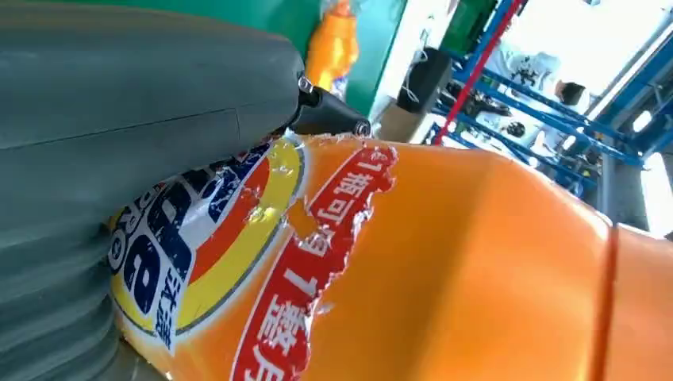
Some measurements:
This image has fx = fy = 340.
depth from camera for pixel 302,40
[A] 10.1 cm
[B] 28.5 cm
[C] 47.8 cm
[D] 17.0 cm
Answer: C
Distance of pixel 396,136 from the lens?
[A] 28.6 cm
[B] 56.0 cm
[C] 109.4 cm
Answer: C
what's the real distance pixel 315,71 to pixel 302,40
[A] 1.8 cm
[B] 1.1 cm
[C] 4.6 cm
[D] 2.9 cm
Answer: C
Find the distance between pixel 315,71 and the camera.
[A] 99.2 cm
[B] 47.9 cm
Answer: B
